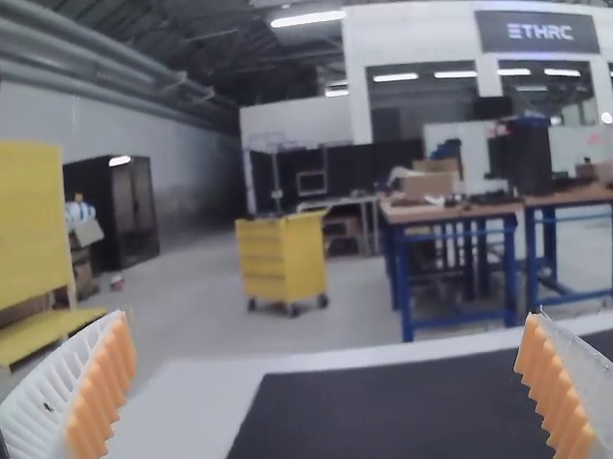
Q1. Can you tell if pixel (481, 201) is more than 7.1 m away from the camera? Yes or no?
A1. no

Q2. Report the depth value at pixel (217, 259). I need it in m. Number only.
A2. 8.17

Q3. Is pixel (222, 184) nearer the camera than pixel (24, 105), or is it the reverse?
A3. pixel (24, 105)

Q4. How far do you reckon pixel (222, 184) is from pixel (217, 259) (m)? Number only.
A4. 2.55

